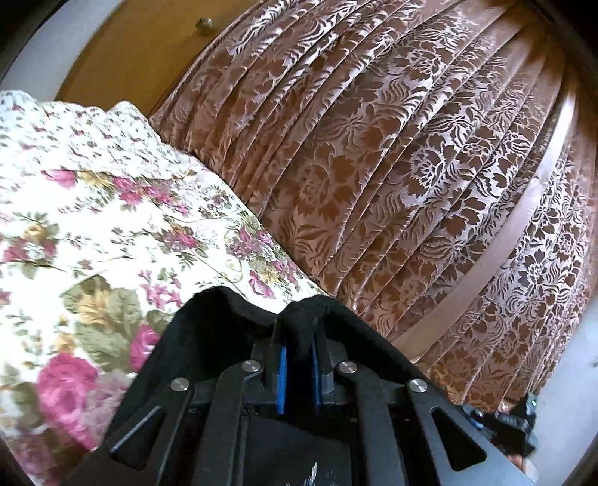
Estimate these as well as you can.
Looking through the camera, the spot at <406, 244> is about 56.6 centimetres away.
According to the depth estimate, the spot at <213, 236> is 39.1 centimetres from the camera.
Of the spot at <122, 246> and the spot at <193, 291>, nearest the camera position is the spot at <122, 246>.
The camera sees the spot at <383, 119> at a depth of 44.0 centimetres.
